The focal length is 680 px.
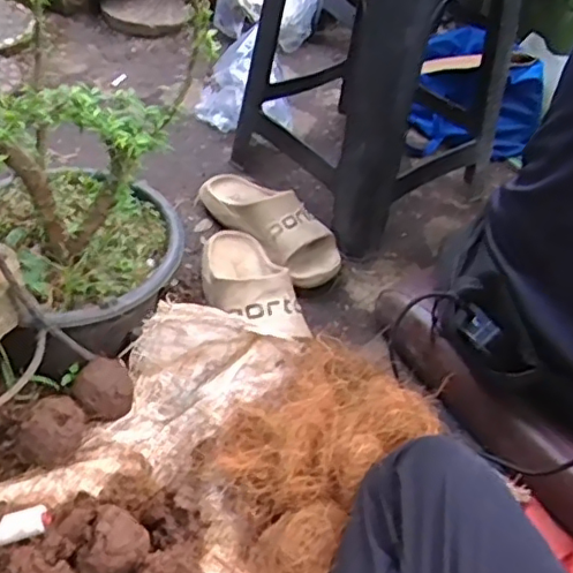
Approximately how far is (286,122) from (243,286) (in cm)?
51.8

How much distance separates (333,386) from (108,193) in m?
0.331

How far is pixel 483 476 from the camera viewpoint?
60.6cm

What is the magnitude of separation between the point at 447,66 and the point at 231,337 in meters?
0.741

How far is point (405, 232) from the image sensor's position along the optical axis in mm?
1083

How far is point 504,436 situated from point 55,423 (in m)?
0.489

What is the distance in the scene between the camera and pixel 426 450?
1.989 feet

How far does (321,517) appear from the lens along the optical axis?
631 millimetres

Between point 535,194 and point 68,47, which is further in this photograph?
point 68,47

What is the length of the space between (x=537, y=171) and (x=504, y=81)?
524mm

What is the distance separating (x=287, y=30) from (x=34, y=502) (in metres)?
1.229

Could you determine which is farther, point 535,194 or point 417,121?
point 417,121

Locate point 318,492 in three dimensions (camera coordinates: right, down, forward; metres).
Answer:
(0.030, 0.193, 0.651)

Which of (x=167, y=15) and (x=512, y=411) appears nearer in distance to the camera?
(x=512, y=411)

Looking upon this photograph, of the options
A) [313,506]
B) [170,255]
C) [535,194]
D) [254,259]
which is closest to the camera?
[313,506]

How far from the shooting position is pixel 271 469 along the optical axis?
0.643 metres

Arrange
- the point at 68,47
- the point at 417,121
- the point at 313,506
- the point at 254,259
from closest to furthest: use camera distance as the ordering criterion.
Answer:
the point at 313,506 < the point at 254,259 < the point at 417,121 < the point at 68,47

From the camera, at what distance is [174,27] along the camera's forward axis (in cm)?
153.1

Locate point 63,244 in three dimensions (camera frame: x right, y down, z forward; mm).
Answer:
(-268, -50, 810)

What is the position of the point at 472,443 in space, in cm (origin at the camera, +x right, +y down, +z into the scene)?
(21.2, 17.8, 79.2)

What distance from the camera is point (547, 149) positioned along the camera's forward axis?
26.30 inches

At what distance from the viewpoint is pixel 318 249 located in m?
1.020

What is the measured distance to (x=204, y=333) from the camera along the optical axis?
77.3cm
